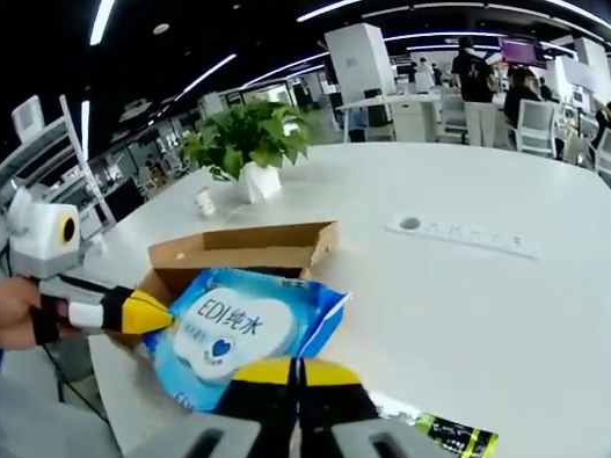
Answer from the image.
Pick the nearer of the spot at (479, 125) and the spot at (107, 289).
the spot at (107, 289)
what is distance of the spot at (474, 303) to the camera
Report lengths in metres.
0.25m
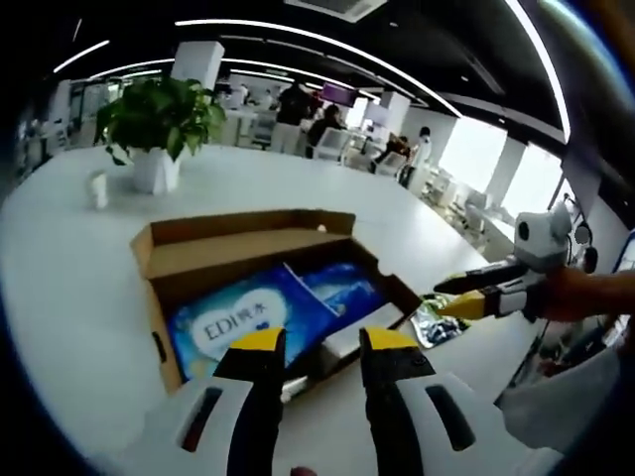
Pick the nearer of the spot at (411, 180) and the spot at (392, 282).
the spot at (392, 282)
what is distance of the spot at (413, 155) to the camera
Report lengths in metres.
3.25m
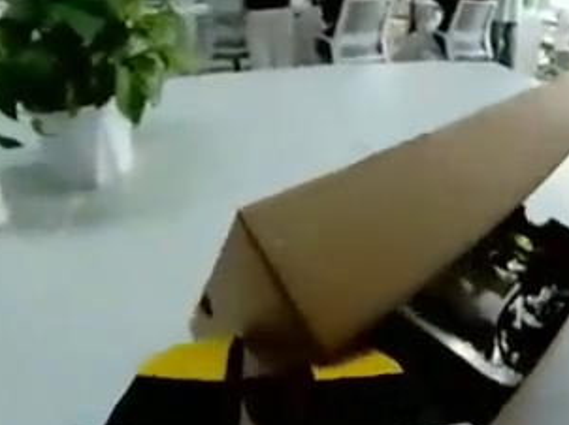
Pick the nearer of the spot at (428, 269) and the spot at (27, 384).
the spot at (428, 269)
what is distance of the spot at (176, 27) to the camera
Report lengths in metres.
0.54m
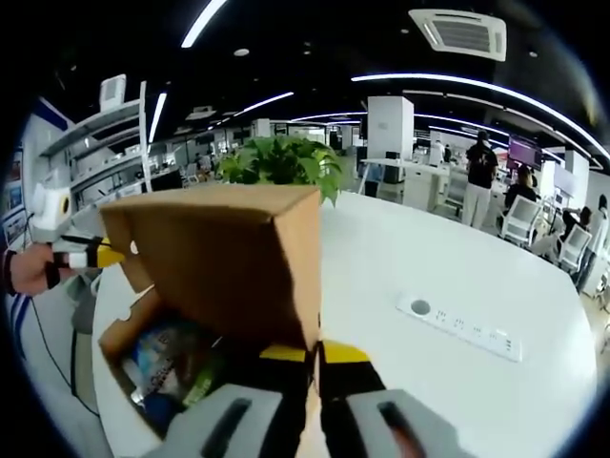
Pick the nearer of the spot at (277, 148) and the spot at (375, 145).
the spot at (277, 148)
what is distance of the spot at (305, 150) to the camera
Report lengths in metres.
0.49m
